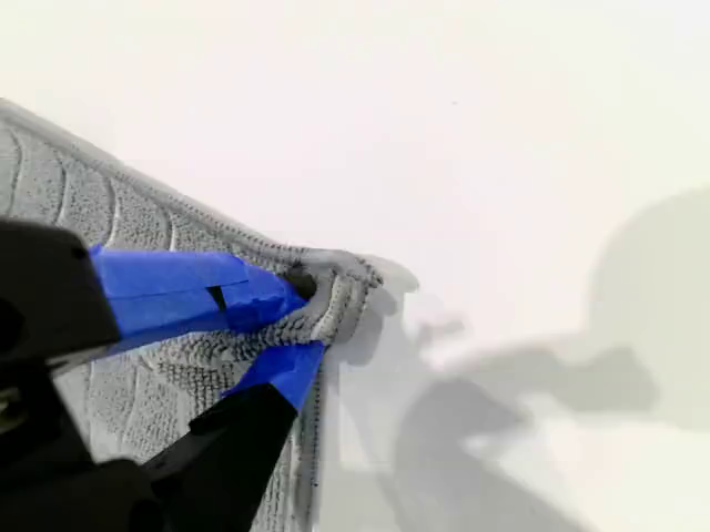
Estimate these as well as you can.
the towel at <67, 194> compared to the point at <659, 112>, nearer: The point at <659, 112>.
the point at <582, 423> compared to the point at <262, 170>, nearer: The point at <582, 423>.
the point at <159, 62> compared to the point at <423, 283>, nearer: The point at <423, 283>.
distance between the towel at <67, 194> and the point at <262, 170>: 3.2 inches.
measured depth of the point at <141, 40>: 6.3 inches.
the point at <90, 21> distance to camera: 6.5 inches.
